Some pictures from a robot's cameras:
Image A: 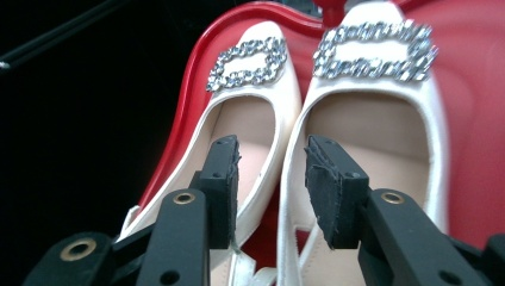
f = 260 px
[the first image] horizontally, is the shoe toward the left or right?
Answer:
Right.
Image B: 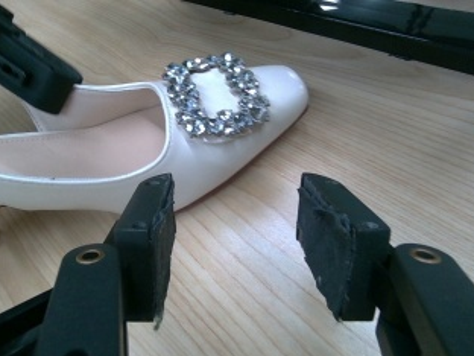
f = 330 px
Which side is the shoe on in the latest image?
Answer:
Left.
